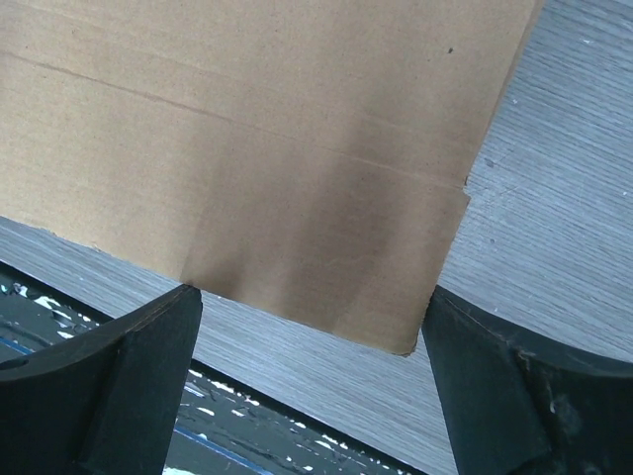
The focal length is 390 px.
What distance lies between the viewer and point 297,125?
121 mm

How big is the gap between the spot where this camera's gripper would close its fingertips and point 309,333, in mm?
109

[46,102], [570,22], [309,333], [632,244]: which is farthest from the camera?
[309,333]

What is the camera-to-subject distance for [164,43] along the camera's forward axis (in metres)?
0.121

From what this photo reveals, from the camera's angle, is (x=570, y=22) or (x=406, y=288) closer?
(x=406, y=288)

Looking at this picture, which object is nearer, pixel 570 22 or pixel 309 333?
pixel 570 22

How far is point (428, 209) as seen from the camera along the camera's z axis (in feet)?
0.392

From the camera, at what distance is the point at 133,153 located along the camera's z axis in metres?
0.131

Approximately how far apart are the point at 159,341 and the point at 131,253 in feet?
0.141

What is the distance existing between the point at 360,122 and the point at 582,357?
0.082m

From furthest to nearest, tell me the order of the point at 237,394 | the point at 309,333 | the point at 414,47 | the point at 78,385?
the point at 237,394 → the point at 309,333 → the point at 414,47 → the point at 78,385

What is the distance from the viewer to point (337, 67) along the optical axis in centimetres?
11.6

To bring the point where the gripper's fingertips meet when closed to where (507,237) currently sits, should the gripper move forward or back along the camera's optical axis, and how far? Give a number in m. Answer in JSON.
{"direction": "forward", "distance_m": 0.055}

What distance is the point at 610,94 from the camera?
0.173 m

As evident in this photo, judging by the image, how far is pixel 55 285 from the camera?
0.916ft

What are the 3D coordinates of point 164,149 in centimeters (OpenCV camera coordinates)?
(-4.9, -3.1, 12.9)

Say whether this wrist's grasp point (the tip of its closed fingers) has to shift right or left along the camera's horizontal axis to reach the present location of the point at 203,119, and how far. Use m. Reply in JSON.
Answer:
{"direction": "left", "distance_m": 0.033}

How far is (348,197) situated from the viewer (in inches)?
4.82

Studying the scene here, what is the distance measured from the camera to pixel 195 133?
12.6 centimetres

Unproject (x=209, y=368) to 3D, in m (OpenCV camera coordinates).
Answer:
(-0.073, 0.091, 0.279)

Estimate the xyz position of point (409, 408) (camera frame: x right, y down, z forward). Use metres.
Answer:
(0.065, 0.109, 0.254)

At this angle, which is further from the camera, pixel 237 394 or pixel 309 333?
pixel 237 394

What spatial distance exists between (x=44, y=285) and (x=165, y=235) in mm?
209

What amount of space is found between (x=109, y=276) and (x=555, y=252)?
27.5 centimetres

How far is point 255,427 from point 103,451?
227 millimetres

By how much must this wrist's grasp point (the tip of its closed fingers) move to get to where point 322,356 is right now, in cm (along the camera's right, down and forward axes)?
(1.0, 5.7, 10.4)

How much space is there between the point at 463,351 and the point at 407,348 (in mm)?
31
